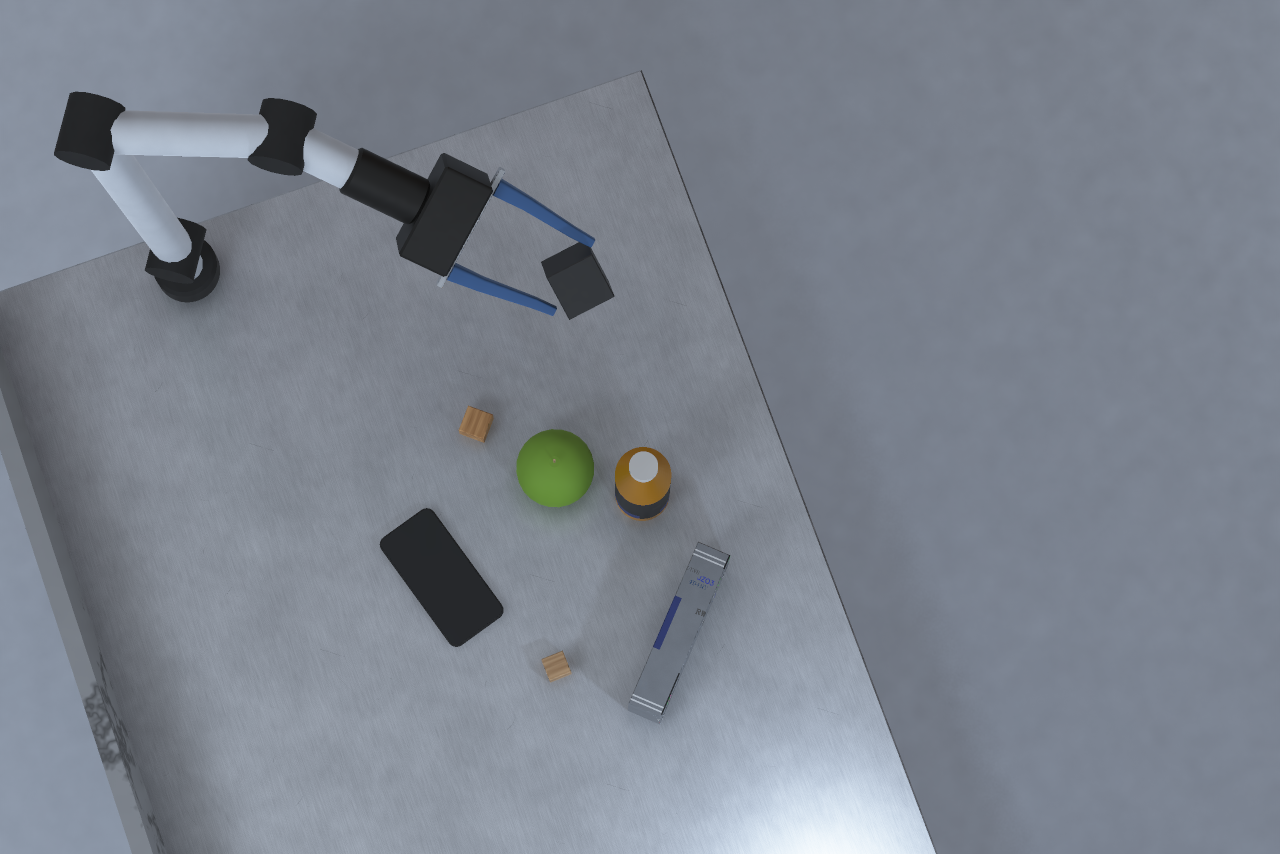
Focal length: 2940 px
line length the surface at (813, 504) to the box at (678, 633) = 0.96 m
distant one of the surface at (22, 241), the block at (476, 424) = the surface at (22, 241)
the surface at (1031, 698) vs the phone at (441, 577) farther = the surface at (1031, 698)
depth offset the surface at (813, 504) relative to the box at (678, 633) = 0.93 m
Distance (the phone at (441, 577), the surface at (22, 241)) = 1.19 m
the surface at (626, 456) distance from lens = 3.06 m
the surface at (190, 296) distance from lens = 3.19 m
